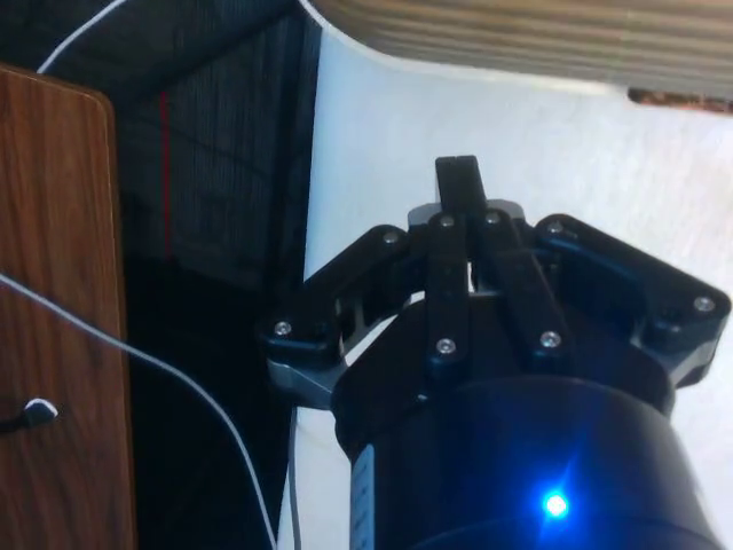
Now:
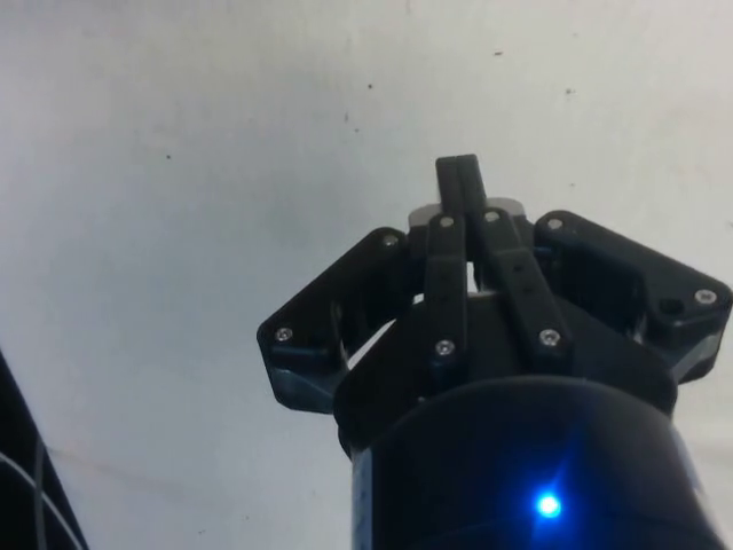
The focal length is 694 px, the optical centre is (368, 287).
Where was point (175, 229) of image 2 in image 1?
hidden
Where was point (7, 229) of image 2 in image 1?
hidden
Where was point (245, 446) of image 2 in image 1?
hidden
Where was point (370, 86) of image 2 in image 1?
out of view
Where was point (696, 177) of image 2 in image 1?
out of view
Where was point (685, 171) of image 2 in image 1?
out of view
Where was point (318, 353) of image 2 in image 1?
moved
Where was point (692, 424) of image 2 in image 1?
out of view
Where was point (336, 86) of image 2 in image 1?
out of view
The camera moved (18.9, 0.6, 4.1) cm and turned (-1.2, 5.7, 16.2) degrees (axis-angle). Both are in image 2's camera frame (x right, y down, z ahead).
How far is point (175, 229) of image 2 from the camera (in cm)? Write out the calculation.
Match in image 1: hidden, so can't triangulate
Estimated depth ~ 46.7 cm
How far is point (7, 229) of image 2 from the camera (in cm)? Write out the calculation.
Match in image 1: hidden, so can't triangulate
Estimated depth ~ 47.5 cm
